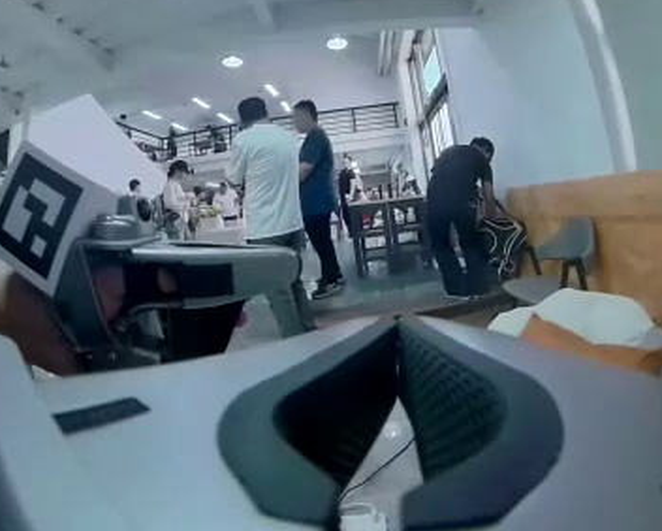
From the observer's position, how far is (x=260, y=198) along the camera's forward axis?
1.573 m

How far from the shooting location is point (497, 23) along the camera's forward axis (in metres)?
1.478

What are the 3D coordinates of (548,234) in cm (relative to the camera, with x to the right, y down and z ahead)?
(148.8, -12.8, 161.4)

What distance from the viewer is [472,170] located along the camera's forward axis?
1745mm

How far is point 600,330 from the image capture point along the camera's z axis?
30.50 inches

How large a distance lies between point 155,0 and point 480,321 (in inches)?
142.13

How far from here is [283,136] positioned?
1.540 meters

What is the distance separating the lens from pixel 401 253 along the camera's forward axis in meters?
3.023

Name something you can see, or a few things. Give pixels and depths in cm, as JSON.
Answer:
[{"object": "cushion", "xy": [597, 347], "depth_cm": 69.7}]

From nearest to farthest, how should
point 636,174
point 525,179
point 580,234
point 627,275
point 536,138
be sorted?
point 636,174 → point 627,275 → point 580,234 → point 536,138 → point 525,179

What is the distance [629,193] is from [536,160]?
87.7cm

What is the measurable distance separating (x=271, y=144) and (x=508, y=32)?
200.7 cm

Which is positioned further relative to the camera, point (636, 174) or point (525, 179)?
point (525, 179)

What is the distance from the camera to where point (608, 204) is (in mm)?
1006

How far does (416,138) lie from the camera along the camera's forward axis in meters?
3.957

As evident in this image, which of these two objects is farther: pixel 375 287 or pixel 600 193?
pixel 375 287

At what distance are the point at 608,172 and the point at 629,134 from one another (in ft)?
0.855

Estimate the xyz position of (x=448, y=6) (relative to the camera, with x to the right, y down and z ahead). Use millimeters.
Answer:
(988, -2291, 1679)
